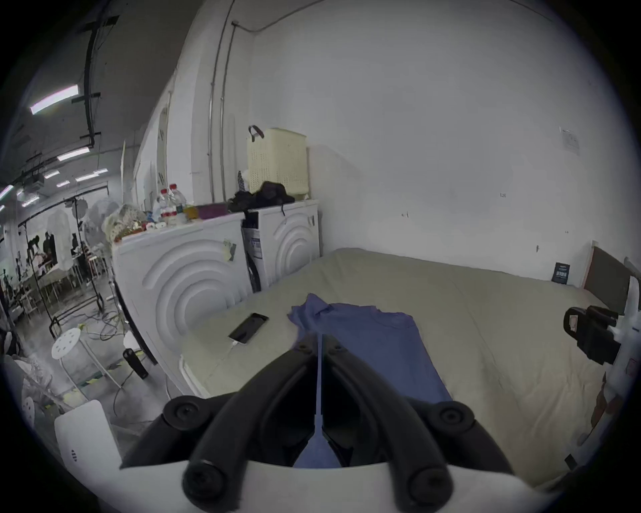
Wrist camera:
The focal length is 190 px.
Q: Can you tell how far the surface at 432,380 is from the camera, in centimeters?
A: Approximately 33.3 centimeters
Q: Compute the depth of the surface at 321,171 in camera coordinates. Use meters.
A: Approximately 1.351 meters
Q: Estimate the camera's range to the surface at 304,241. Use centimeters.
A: Approximately 123.4 centimeters
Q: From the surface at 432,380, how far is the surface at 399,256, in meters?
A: Approximately 0.925 meters
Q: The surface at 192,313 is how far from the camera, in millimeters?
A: Approximately 613 millimeters
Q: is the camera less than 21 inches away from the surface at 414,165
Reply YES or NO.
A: NO
